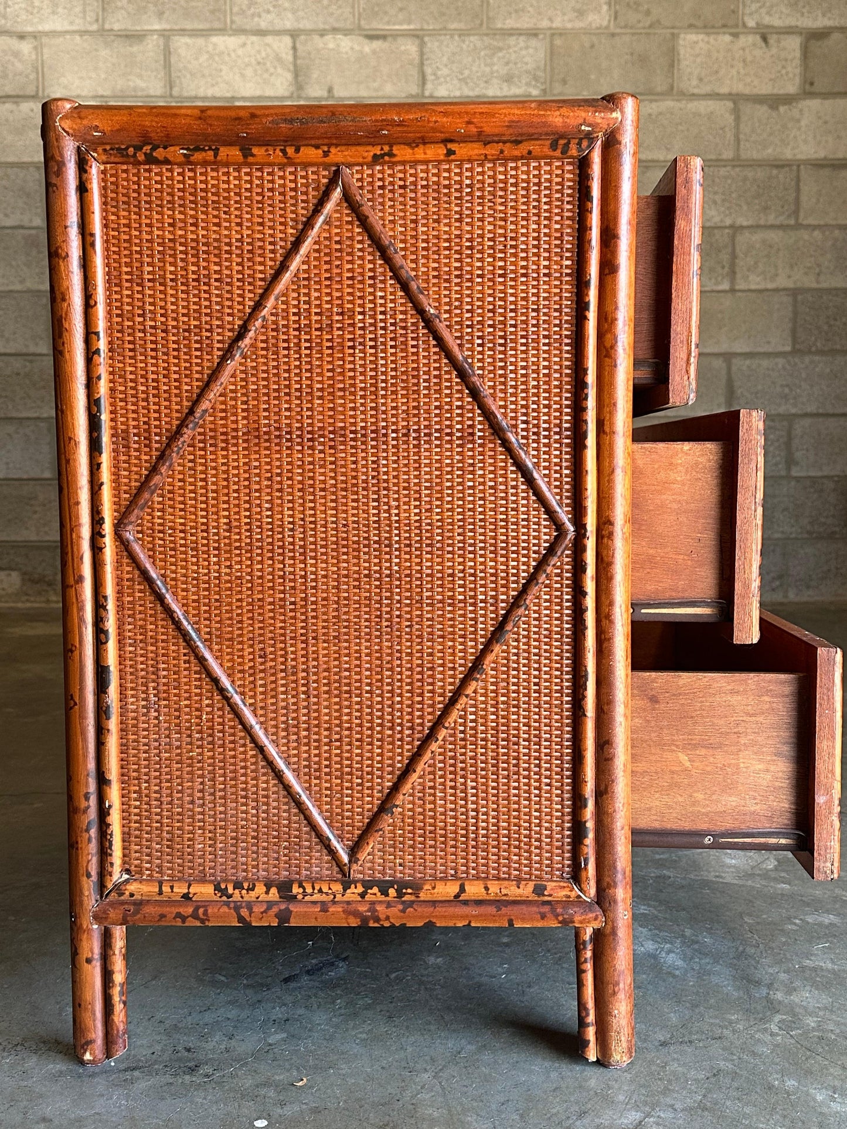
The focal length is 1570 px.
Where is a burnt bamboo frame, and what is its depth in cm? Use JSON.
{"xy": [593, 528], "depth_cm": 141.8}
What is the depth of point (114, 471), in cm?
143.0
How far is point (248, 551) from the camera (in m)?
1.435
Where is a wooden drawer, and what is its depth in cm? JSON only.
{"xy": [669, 290], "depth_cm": 145.5}
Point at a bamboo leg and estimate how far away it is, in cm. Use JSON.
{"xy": [615, 589], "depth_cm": 142.5}
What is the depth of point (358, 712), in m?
1.446
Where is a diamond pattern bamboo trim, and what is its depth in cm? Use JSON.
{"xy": [196, 421], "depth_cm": 141.5}
